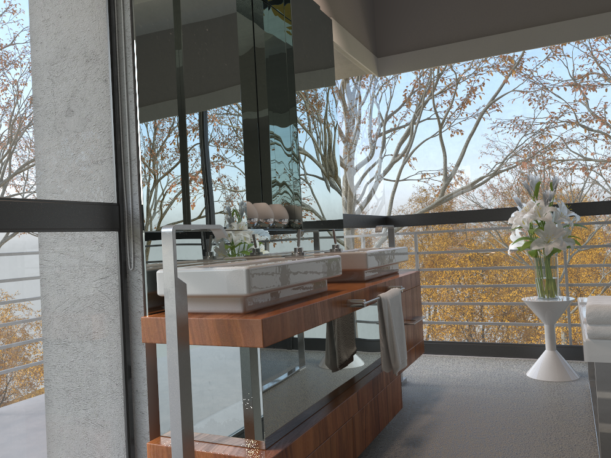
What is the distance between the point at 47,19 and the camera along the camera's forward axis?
5629 mm

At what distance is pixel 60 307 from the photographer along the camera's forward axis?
529cm

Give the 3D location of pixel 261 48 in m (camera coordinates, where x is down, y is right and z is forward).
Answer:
(-0.98, -0.24, 2.96)

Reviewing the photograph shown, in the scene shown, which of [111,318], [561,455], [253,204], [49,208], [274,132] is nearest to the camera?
[49,208]

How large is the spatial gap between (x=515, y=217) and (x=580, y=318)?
105 centimetres

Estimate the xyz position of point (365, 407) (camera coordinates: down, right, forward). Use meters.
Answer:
(0.74, 0.25, 2.28)

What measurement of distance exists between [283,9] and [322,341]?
1.82 m

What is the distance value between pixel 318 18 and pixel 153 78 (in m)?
1.61

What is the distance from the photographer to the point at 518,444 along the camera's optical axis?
2.34 m

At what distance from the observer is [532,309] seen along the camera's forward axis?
340cm

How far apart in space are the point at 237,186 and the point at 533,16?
2752 mm

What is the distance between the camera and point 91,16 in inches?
233

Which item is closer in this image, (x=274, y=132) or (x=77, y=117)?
(x=274, y=132)

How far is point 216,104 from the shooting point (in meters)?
2.21

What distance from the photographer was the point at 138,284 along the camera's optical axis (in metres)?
1.82

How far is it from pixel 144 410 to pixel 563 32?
141 inches

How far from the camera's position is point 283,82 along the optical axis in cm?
291

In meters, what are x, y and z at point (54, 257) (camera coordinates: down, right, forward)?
(0.29, -2.55, 5.55)

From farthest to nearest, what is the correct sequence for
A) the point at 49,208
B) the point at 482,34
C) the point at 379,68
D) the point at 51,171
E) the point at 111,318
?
the point at 51,171 > the point at 111,318 > the point at 379,68 > the point at 482,34 > the point at 49,208

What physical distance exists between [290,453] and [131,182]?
1.01m

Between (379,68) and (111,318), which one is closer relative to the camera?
(379,68)

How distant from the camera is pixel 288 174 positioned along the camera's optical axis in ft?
9.50
